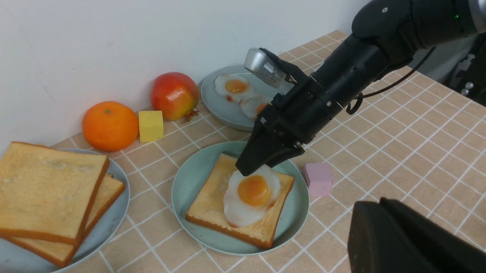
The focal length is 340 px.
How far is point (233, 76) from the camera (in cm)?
67.8
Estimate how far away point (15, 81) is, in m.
0.431
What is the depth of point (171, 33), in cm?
54.8
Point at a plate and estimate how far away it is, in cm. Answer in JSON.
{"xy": [19, 261], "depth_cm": 38.3}
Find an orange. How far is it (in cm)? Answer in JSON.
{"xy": [110, 120], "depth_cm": 49.5}
